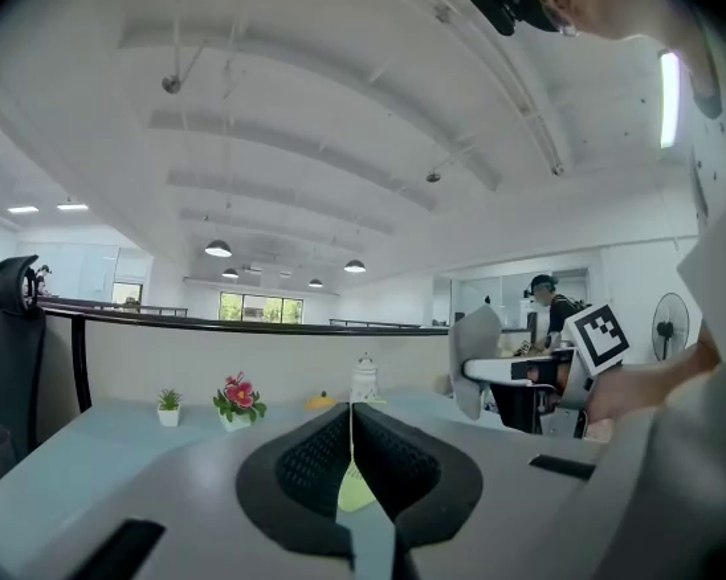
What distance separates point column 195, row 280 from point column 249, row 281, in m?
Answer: It's about 1.60m.
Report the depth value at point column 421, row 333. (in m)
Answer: Looks like 0.99m.
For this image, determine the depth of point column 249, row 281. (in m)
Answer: 5.44m.
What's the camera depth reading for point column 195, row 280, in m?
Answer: 4.59m, roughly.
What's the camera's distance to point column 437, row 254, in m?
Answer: Around 4.52m.
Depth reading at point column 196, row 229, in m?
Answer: It's about 4.16m away.
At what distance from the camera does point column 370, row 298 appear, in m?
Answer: Roughly 5.81m from the viewpoint.
